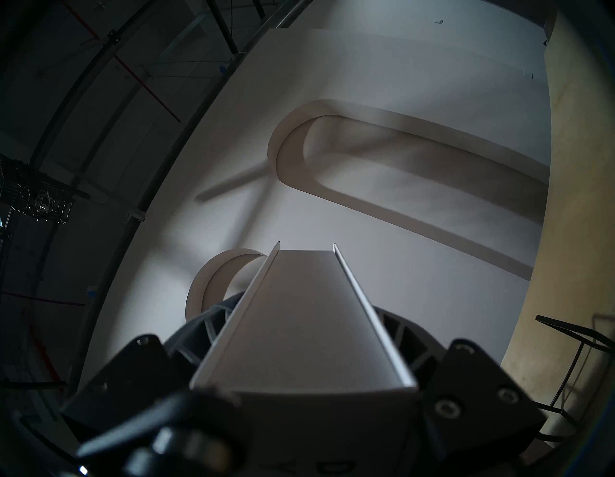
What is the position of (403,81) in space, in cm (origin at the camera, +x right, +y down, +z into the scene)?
(73.8, -117.0, 158.7)

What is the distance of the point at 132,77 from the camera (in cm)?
269.7

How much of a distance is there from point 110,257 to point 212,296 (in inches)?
41.77

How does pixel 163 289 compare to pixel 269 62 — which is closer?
pixel 163 289

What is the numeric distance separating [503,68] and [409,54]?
2.547 feet

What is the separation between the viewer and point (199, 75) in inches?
137.65

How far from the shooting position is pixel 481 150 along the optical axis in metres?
1.43

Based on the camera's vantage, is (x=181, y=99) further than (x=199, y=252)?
Yes

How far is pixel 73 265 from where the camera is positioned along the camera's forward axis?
9.261 feet

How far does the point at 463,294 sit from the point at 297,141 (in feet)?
5.32

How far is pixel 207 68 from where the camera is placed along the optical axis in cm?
353.5

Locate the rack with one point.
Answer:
[573, 363]

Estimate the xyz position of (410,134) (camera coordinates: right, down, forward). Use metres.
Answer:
(0.804, -0.788, 1.673)

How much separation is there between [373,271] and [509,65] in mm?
2116

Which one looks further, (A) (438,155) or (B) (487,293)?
(A) (438,155)

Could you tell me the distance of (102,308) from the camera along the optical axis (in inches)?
70.53

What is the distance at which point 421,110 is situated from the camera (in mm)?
1493

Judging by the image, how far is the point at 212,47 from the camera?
11.390 ft
